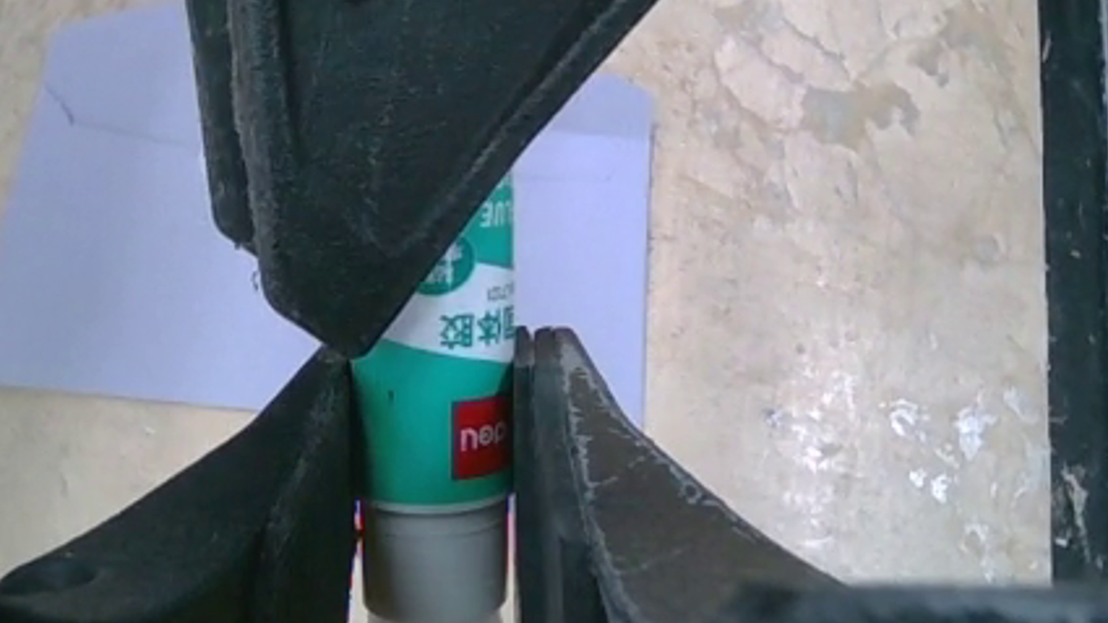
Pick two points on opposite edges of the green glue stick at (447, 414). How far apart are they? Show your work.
Real size ≈ 1.7 cm
Opposite edges: (362, 412), (510, 417)
Size in the image = √((510 - 362)² + (417 - 412)²) = 148 px
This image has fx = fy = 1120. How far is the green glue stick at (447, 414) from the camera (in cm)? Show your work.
Depth = focal length × real size / size in the image = 1120 × 1.7 / 148 = 12.9 cm
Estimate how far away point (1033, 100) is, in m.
0.448
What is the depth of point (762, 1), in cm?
45.3
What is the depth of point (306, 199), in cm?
10.4
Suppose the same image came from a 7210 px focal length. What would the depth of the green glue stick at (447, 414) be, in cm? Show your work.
Depth = focal length × real size / size in the image = 7210 × 1.7 / 148 = 82.8 cm
